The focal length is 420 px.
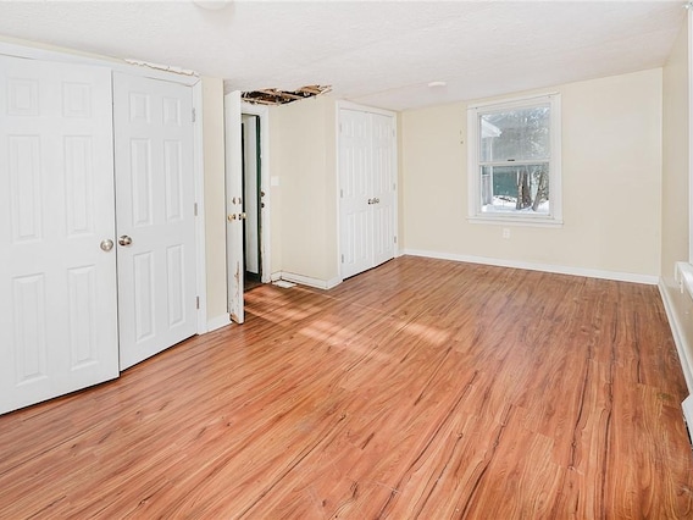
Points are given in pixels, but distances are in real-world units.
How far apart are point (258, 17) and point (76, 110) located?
1.18m

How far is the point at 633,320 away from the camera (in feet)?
11.8

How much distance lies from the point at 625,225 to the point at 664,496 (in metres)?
3.87

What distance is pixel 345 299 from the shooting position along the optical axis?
441 cm

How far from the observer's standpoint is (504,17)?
100 inches

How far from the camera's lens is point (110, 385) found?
8.51 feet

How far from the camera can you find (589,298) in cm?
425

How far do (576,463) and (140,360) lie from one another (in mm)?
2652

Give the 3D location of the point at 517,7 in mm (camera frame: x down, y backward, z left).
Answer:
(-1425, -2416, -967)

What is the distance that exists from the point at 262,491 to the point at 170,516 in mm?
349

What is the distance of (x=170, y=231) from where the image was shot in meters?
3.07

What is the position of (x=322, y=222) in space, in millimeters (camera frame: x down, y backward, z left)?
(-436, -4922, 284)

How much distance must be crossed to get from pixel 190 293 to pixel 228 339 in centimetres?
48

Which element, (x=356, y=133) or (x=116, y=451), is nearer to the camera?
(x=116, y=451)

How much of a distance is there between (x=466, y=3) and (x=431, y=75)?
168 cm

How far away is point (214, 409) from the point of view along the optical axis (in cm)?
230

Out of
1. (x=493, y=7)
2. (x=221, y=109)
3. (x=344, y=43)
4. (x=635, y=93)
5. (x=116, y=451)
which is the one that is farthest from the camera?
(x=635, y=93)

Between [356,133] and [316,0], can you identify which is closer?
[316,0]

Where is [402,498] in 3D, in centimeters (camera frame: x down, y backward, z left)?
(93, -164, -21)

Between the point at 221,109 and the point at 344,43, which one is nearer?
the point at 344,43

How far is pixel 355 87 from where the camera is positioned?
4269mm

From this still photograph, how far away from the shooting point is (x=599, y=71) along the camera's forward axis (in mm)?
4297

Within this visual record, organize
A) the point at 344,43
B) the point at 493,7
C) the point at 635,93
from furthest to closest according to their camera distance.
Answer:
the point at 635,93, the point at 344,43, the point at 493,7
